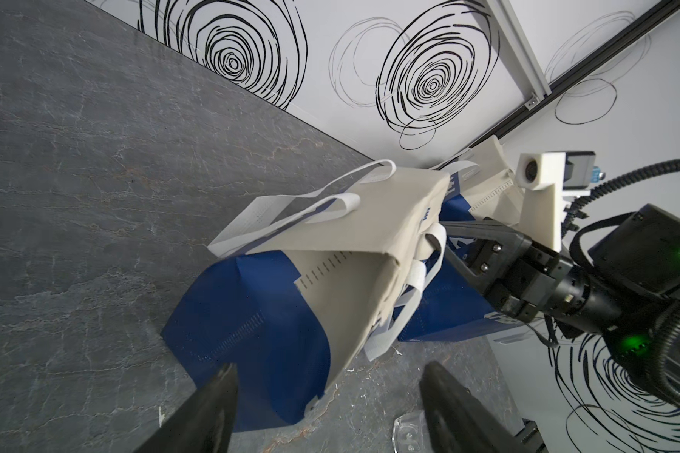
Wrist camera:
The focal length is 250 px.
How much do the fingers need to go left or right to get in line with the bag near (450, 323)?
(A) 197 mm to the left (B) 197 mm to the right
B
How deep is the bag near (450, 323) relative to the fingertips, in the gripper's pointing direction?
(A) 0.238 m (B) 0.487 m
A
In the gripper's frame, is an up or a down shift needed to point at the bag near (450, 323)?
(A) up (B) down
B
